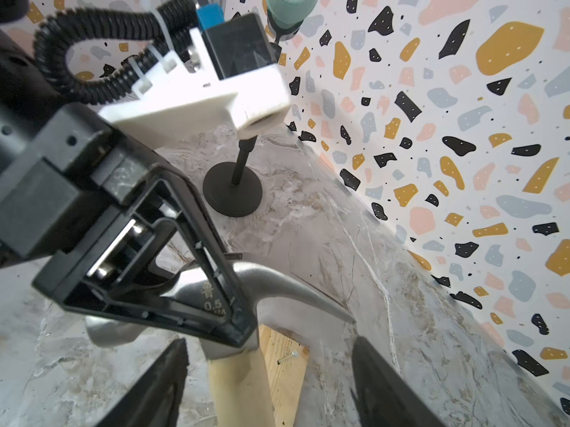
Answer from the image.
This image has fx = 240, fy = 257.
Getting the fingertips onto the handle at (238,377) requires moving 0.7 inches to the left, 1.5 inches down and 0.5 inches forward.
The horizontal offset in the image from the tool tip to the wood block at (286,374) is 0.7 inches to the right.
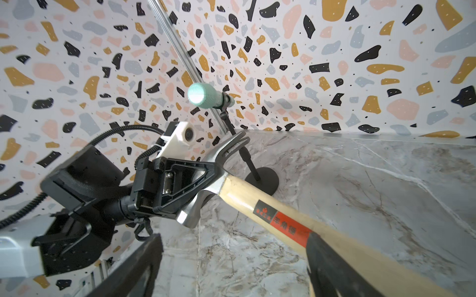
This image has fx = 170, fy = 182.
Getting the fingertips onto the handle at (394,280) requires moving 4.0 inches to the right, 1.3 inches down and 0.0 inches back.
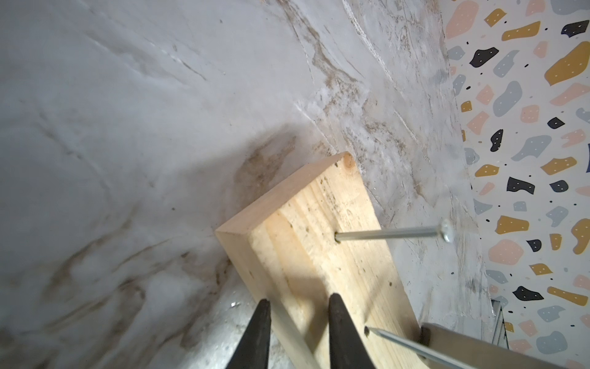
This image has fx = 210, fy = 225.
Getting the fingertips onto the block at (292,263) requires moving 0.0 inches to the right, 1.0 inches up and 0.0 inches forward.
